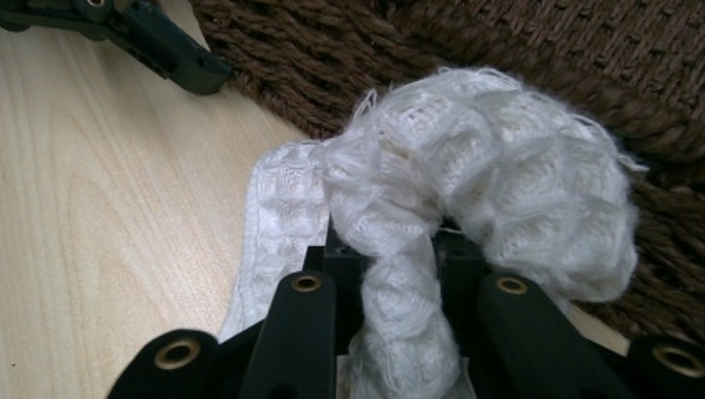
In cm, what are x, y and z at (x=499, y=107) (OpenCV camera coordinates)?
(3.2, -2.0, 7.8)

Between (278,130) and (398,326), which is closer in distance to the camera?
(398,326)

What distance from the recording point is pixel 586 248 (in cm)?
7.6

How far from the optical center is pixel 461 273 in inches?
3.00

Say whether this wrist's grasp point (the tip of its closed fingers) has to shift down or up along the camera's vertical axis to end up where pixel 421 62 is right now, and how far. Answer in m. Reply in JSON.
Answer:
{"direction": "up", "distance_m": 0.040}

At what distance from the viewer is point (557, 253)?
3.02 inches

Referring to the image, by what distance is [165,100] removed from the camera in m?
0.16

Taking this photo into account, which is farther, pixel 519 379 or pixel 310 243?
pixel 310 243

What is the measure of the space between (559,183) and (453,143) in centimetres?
2.4

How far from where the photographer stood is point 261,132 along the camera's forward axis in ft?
0.50

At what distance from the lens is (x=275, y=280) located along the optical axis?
0.333 ft

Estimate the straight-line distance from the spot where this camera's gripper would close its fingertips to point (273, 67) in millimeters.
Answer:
67

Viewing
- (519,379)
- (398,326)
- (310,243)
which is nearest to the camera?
(519,379)

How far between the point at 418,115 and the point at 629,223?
0.05m

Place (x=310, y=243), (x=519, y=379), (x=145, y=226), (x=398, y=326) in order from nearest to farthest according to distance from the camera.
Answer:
(x=519, y=379) → (x=398, y=326) → (x=310, y=243) → (x=145, y=226)

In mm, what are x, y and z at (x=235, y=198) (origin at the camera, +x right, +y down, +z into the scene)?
(-45, -1, 139)

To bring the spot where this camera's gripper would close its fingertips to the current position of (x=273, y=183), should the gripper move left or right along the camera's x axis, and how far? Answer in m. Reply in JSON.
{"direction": "left", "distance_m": 0.034}

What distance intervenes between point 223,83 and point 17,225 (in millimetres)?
96

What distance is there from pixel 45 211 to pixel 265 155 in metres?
0.09

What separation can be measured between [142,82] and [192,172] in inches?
2.26

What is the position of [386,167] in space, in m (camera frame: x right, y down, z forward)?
(0.008, -0.008, 0.083)

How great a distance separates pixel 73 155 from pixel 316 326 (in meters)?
0.14

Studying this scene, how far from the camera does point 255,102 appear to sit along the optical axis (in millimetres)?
159

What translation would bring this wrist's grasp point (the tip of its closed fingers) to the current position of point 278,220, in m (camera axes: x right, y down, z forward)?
(-0.032, -0.002, 0.000)

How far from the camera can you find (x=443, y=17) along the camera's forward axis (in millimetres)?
71

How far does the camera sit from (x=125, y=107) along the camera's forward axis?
15.8cm

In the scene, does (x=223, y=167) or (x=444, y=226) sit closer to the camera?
(x=444, y=226)
